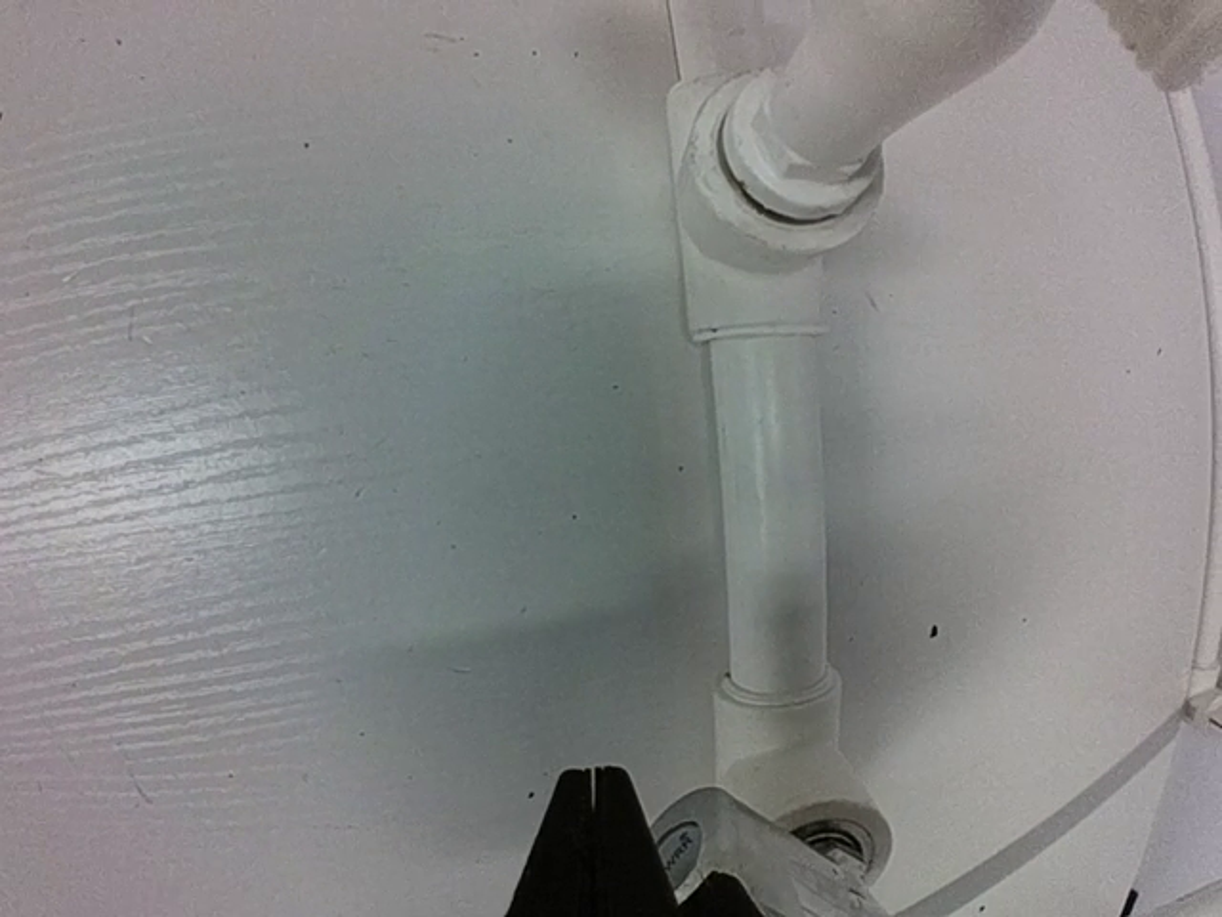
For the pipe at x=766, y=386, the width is 24 mm.
